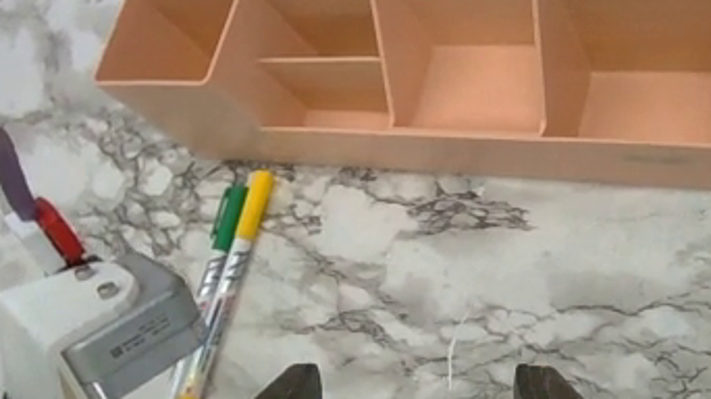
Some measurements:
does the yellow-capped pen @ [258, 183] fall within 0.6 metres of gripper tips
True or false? true
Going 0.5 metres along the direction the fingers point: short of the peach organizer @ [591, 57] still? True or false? false
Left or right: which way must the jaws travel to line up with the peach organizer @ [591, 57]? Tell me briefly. From what I can see, right.
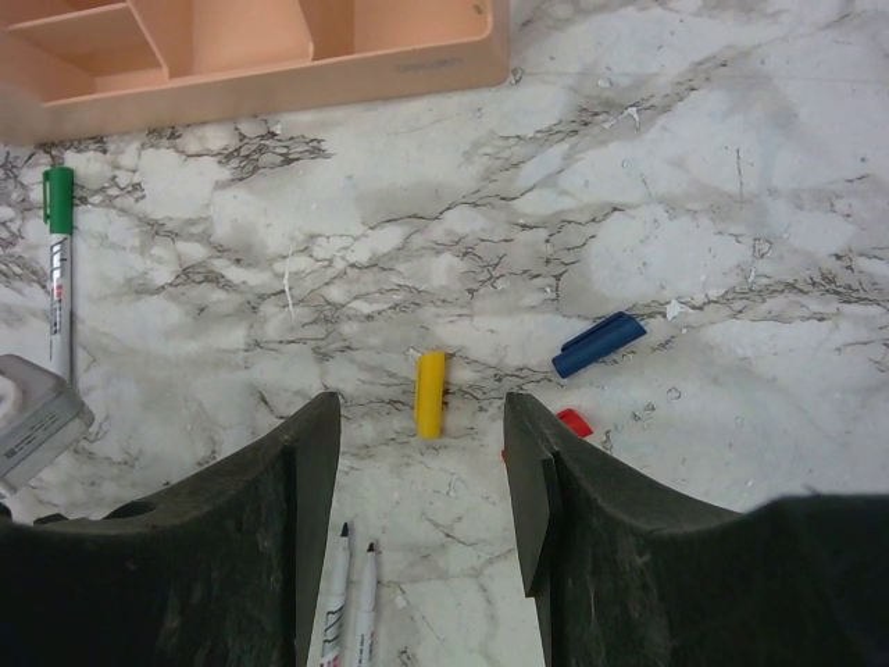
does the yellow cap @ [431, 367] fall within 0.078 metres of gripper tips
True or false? false
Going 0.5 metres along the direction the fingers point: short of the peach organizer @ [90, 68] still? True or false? false
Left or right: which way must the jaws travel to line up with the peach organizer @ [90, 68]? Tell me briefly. From what I can see, left.
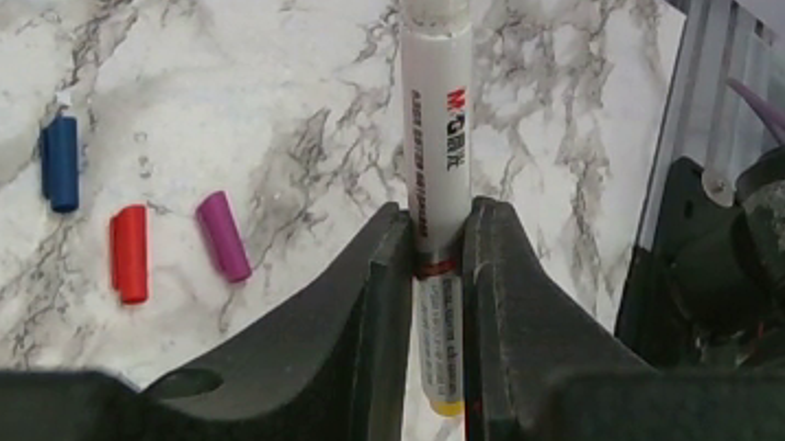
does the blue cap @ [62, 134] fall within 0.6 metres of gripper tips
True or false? true
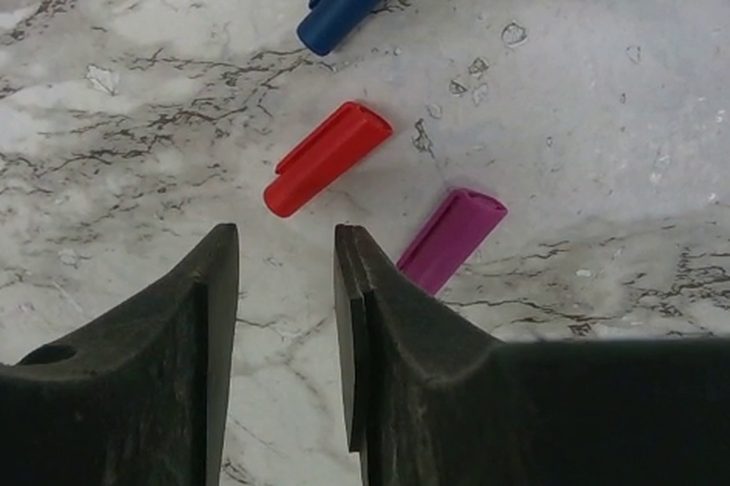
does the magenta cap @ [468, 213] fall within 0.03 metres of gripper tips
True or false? false
